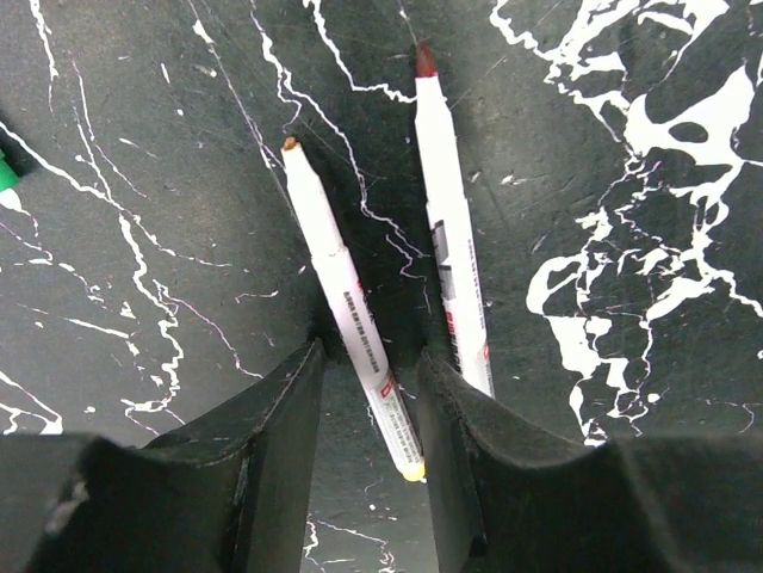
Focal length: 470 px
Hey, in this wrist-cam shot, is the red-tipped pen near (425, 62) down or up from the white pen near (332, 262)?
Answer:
up
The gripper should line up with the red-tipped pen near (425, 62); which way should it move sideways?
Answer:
right
